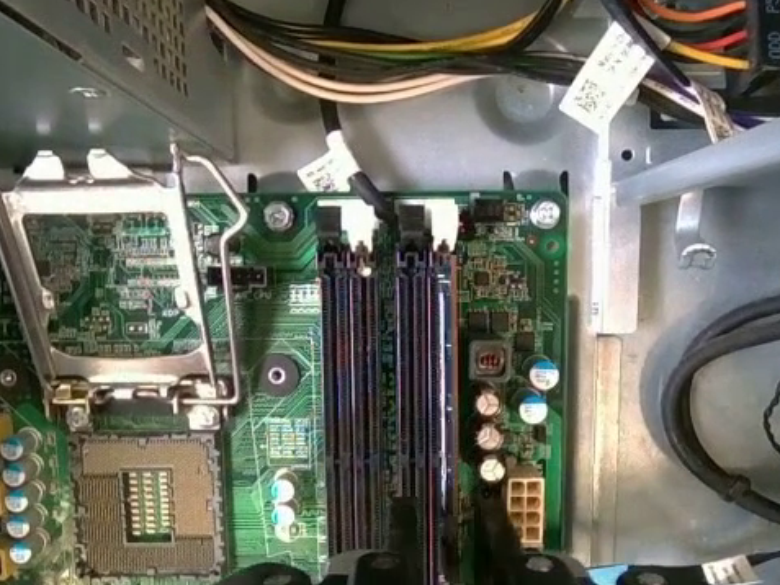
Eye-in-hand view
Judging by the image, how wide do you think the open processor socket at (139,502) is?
0.040 m
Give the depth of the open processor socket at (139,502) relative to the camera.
0.183 m
